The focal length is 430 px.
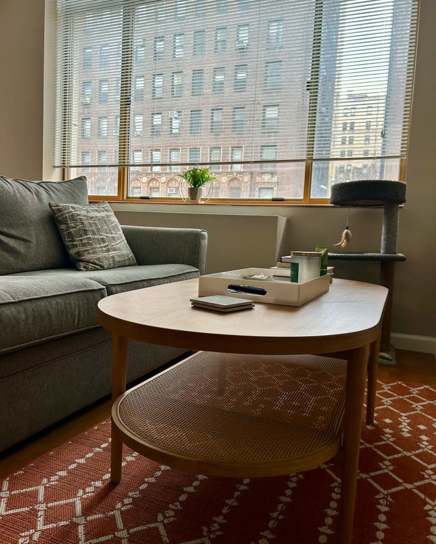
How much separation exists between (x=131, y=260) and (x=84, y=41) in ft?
8.37

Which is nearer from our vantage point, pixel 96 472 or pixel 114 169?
pixel 96 472

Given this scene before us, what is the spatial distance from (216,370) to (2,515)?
64 centimetres

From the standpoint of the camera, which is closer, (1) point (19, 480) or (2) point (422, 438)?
(1) point (19, 480)

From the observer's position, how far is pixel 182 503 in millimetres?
1066

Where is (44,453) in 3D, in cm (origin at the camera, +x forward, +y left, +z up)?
(128, 51, -54)

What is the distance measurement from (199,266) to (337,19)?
1.97m

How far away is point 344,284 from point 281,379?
2.15 ft

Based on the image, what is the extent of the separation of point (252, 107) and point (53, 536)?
2.94 meters

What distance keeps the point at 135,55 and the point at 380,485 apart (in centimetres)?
358

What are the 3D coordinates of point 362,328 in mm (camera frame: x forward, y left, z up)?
(896, -299, -118)

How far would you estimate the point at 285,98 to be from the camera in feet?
10.1

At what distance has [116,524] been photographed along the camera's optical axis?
977 mm

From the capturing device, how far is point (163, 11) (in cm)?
347

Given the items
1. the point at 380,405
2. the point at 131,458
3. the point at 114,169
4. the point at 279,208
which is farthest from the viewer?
the point at 114,169

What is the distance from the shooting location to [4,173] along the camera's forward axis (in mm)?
3912

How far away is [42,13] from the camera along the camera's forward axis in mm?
3748

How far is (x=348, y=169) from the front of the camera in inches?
117

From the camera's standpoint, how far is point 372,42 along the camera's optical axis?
283 centimetres

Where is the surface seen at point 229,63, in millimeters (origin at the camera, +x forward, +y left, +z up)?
(3236, -88, 1560)

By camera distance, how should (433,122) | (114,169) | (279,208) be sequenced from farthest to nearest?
(114,169), (279,208), (433,122)

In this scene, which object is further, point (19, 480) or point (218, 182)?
point (218, 182)

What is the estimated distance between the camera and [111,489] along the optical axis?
1.11 metres
